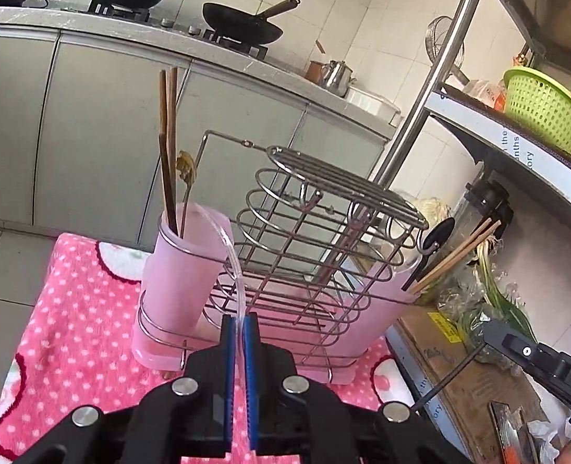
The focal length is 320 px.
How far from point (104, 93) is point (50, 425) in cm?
86.0

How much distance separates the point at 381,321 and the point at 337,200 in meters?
0.993

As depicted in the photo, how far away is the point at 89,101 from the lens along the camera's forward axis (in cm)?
74.1

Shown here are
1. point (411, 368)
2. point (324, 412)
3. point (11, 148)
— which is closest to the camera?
point (324, 412)

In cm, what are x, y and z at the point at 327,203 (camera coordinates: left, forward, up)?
(-17.1, 128.8, 11.4)

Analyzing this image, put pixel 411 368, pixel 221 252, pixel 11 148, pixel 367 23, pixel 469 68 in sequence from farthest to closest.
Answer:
pixel 367 23
pixel 469 68
pixel 11 148
pixel 411 368
pixel 221 252

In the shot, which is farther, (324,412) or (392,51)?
(392,51)

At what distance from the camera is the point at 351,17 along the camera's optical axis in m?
1.396

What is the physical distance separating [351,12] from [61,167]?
1524mm

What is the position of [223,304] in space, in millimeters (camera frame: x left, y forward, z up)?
(71, 359, -84)

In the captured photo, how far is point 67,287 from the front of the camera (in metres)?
0.302

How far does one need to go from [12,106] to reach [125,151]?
15.88 inches

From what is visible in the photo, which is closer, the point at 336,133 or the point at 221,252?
the point at 221,252

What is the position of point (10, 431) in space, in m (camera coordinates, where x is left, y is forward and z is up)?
(0.216, 0.149, -0.164)

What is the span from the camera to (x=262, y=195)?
3.783 ft

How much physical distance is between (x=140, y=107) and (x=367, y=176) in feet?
2.921

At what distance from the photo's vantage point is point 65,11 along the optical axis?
55.7 centimetres

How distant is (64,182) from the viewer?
0.841 m

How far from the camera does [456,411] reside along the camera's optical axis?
1.311 ft

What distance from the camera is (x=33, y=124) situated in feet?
2.283

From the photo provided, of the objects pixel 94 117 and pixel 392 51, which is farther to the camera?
pixel 392 51

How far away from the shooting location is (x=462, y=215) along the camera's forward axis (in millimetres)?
735

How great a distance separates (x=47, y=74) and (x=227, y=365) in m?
0.972
